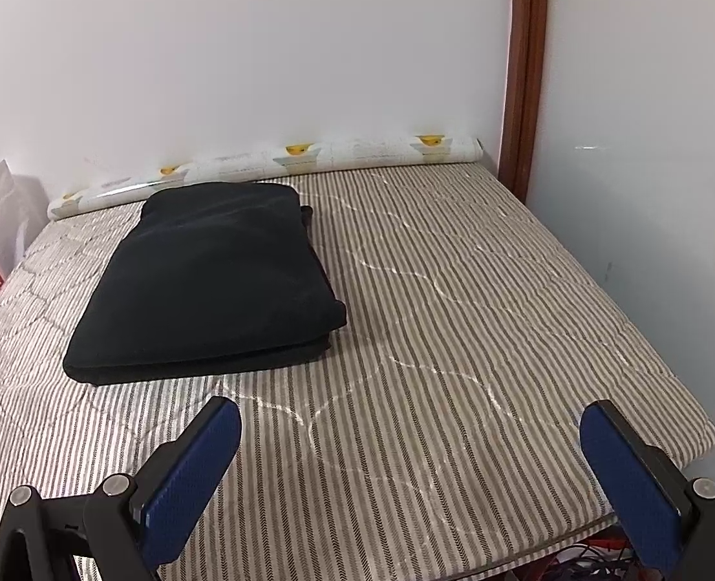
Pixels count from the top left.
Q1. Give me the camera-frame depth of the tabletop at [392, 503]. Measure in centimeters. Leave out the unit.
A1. 24.3

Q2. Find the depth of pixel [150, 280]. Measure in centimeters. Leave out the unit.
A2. 35.0

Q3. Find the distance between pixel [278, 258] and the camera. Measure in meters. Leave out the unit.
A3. 0.378

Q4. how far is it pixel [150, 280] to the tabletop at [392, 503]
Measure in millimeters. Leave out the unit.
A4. 292

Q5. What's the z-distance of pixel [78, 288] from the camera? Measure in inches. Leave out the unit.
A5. 18.2

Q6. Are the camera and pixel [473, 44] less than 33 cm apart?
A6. no

